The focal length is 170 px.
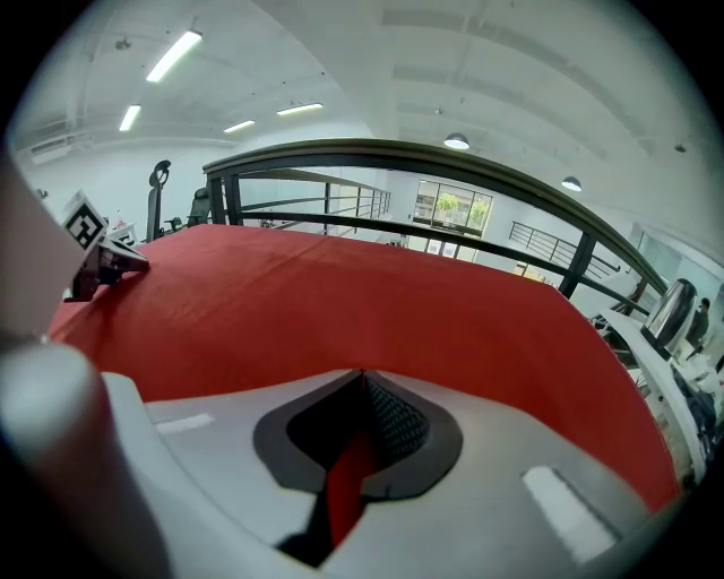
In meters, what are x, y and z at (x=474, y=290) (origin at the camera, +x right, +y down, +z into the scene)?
(0.184, 0.003, 0.258)

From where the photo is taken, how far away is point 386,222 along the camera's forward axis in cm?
54.4

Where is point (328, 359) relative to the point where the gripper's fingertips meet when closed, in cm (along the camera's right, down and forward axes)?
(-2.1, 0.2, 1.9)

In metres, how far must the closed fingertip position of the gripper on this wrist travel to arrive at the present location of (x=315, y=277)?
0.16

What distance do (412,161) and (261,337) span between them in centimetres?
51.3

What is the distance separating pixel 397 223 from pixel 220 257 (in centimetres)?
49.5

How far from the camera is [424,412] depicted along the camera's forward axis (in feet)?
0.21

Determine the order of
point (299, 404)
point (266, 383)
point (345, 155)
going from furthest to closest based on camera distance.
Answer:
1. point (345, 155)
2. point (266, 383)
3. point (299, 404)

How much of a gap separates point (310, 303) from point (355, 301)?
0.05 meters

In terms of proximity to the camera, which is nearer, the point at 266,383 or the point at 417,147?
the point at 266,383

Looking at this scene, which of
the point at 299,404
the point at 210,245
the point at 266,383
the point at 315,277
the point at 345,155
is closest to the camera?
the point at 299,404

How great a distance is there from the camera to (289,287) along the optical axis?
205mm

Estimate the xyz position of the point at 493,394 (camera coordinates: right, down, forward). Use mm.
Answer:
(102, 84, 103)

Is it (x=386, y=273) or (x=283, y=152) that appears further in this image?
(x=283, y=152)

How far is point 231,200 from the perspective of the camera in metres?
0.58

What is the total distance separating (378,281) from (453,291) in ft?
0.38

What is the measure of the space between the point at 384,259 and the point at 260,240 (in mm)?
299

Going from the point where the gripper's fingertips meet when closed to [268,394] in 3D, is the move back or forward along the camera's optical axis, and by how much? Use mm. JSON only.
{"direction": "back", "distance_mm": 35}

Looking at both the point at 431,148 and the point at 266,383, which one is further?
the point at 431,148

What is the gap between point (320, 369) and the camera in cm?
12.7

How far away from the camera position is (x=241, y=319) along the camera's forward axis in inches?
5.77

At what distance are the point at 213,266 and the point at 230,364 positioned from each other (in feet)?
0.74

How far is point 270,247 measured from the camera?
331mm

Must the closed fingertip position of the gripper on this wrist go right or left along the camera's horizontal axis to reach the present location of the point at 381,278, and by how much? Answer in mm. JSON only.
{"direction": "right", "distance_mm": 33}

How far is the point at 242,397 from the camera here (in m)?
0.06

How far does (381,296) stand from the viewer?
210 millimetres

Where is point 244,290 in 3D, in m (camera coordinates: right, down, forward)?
(-0.151, 0.002, 0.190)
